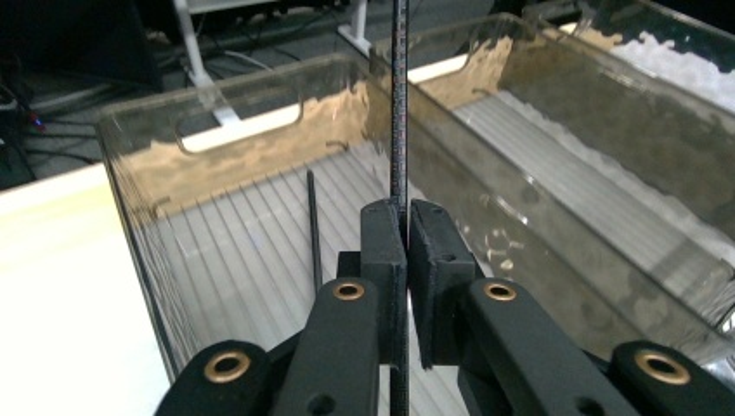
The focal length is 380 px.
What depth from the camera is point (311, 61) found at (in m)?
0.25

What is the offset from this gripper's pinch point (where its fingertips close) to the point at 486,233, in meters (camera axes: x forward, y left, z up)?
(0.084, -0.053, -0.006)

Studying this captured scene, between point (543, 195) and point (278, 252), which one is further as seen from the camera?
point (278, 252)

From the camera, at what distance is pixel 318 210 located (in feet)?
0.85

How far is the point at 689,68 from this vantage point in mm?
377

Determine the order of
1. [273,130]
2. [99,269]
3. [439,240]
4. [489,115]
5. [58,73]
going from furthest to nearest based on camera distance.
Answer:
[58,73] > [489,115] > [273,130] > [99,269] > [439,240]

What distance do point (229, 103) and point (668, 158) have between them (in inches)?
12.36

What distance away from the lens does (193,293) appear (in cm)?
21.5

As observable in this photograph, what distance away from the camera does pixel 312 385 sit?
0.164 ft

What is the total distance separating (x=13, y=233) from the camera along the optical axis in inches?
9.27

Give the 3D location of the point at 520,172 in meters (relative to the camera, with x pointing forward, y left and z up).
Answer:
(0.196, -0.080, 0.018)

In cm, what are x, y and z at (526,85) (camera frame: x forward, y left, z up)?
(35.4, -15.0, 11.5)

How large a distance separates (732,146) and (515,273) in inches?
7.43

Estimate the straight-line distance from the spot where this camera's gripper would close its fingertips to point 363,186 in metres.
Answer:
0.17

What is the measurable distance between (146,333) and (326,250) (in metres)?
0.11

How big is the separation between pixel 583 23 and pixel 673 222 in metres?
0.26

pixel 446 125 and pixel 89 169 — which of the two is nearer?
pixel 446 125

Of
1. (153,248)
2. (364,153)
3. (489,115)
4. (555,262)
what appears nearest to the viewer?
(555,262)

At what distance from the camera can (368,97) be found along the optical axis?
0.849 feet

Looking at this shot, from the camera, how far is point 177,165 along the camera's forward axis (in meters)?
0.24

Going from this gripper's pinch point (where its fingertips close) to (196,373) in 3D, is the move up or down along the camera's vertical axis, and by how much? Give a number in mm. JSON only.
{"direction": "down", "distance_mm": 17}

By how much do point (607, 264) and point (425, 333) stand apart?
5.28 inches

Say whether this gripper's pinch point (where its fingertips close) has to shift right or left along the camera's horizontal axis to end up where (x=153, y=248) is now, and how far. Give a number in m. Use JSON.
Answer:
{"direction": "left", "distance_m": 0.116}

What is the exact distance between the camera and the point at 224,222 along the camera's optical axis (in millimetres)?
247

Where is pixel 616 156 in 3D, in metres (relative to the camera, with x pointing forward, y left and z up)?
(0.309, -0.206, 0.042)

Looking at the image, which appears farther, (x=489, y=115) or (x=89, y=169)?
(x=489, y=115)

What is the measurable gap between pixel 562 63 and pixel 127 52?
50.57 inches
